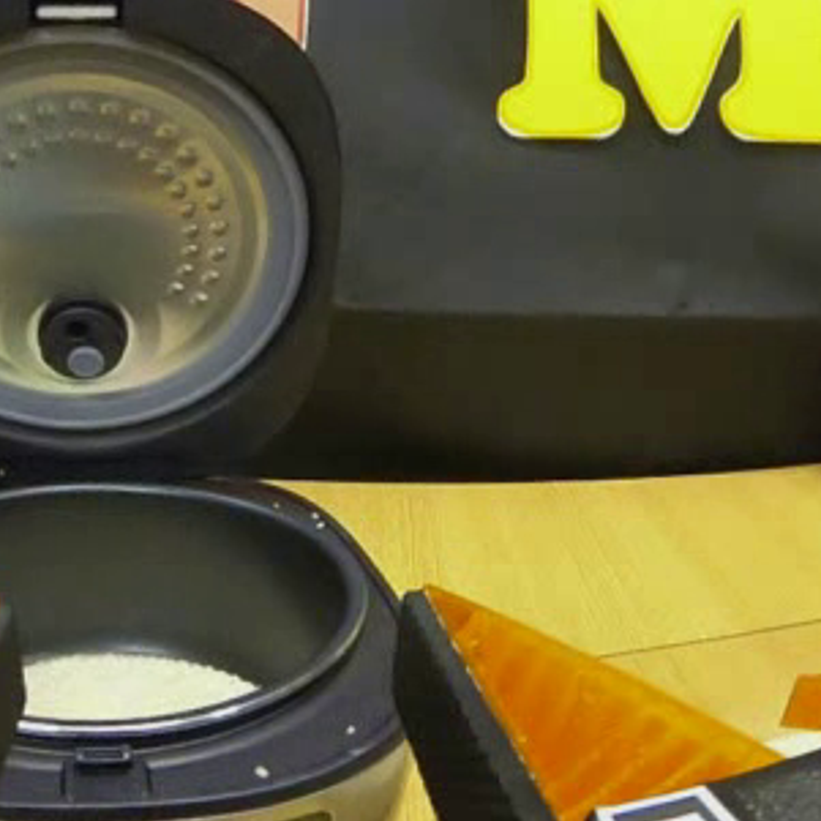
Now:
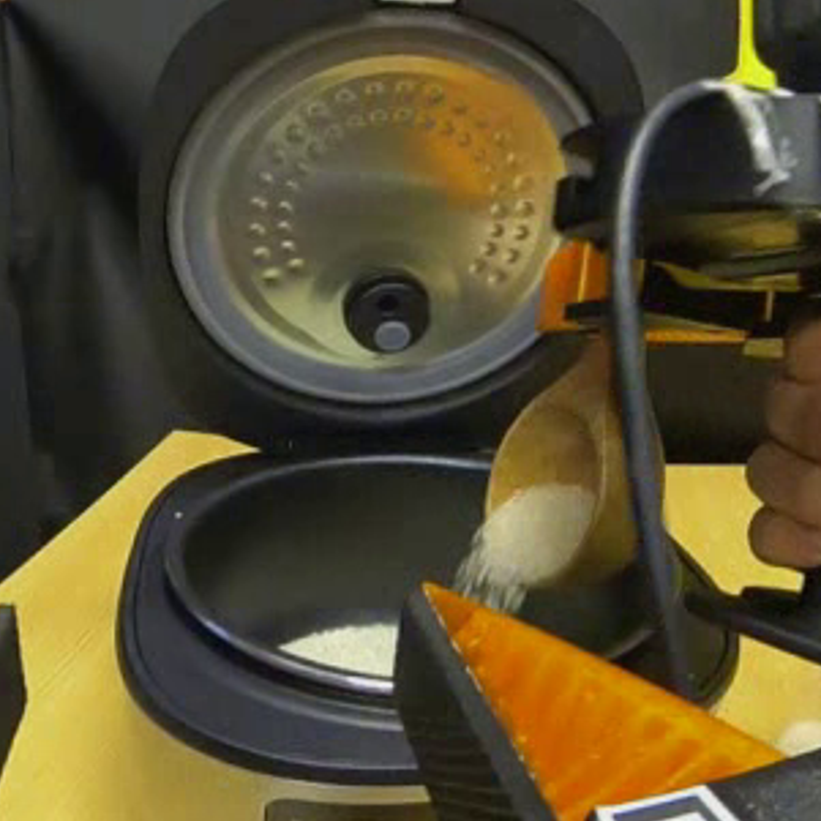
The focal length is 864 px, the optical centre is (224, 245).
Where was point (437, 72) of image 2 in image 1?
[112, 89]
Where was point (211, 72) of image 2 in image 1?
out of view
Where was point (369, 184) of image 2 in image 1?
[51, 205]
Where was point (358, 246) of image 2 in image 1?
[46, 270]
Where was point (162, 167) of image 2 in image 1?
out of view
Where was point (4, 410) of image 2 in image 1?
out of view
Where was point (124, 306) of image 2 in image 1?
out of view
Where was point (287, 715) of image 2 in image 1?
out of view
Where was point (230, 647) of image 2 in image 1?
out of view
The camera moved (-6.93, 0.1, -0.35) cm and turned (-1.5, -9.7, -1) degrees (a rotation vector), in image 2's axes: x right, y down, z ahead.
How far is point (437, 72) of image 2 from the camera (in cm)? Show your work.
In image 1: (112, 89)
Lens distortion: too large to triangulate
Depth by eye ≈ 31.8 cm
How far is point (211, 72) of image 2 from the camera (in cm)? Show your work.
In image 1: out of view, so can't triangulate
Depth by eye ≈ 31.5 cm
